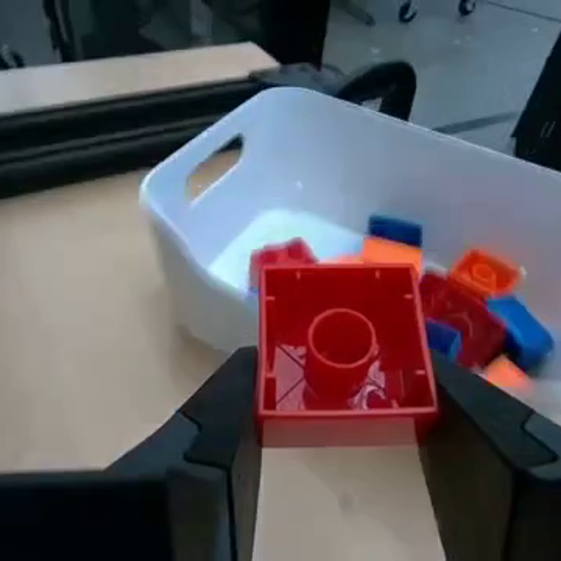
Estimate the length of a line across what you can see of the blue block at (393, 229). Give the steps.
Physical span ≈ 3.3 cm
Edge pixels: (368, 223), (421, 236)
Span in the image = √((421 - 368)² + (236 - 223)²) = 55 px
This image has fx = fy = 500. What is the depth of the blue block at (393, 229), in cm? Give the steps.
Distance from the camera = focal length · physical span / span in the image = 500 · 3.3 / 55 = 30.0 cm
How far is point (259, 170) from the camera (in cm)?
31.4
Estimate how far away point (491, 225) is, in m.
0.29
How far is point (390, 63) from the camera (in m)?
0.43
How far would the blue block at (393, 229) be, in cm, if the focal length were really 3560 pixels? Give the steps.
Distance from the camera = focal length · physical span / span in the image = 3560 · 3.3 / 55 = 213.6 cm
